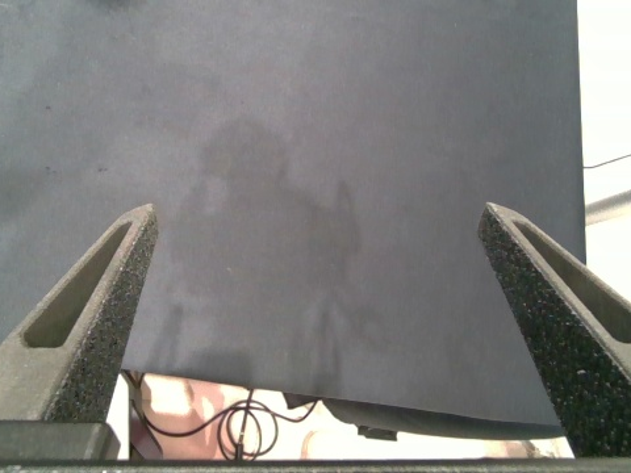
Query: What distance separates the spot at (x=42, y=280) from the camera?
A) 8.8 cm
B) 5.2 cm
C) 25.4 cm
D) 15.0 cm
Result: C
Query: Out of the spot at (x=100, y=354) and the spot at (x=326, y=337), which one is the farther away?
A) the spot at (x=326, y=337)
B) the spot at (x=100, y=354)
Result: A
Query: What distance is the spot at (x=560, y=312) from the camera at?
A) 16.4 cm
B) 9.2 cm
Result: B
Query: I'd like to know the distance between the spot at (x=593, y=417) and the spot at (x=136, y=218).
A) 7.1 cm
B) 11.0 cm
Result: B
Query: The spot at (x=258, y=294) and the spot at (x=593, y=417): which is further from the camera?
A) the spot at (x=258, y=294)
B) the spot at (x=593, y=417)
Result: A
